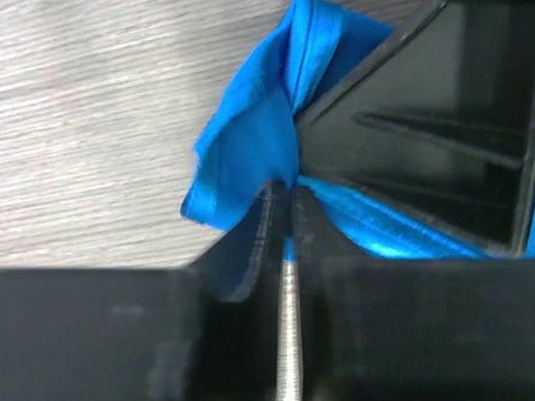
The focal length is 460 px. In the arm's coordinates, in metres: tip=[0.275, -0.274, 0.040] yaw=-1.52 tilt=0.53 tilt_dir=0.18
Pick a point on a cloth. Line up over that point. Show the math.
Cloth: at (247, 147)
Where the gripper would land: (293, 162)
Offset right in the image ≈ -0.012 m
Offset up in the image ≈ 0.016 m
Image right, in the arm's axes = (cos(yaw), sin(yaw)) = (cos(-1.52), sin(-1.52)) = (0.051, -0.999)
Image up, in the arm's axes = (-sin(yaw), cos(yaw)) = (0.999, 0.051)
Move = offset right · image right + offset up · image up = -0.012 · (0.051, -0.999) + 0.016 · (0.999, 0.051) = (0.015, 0.013) m
New position = tip + move = (0.275, -0.274) + (0.015, 0.013) = (0.290, -0.261) m
Distance to move = √(0.015² + 0.013²) = 0.01985 m
Lined up already (within 0.02 m)? 0.01985 < 0.02, so yes
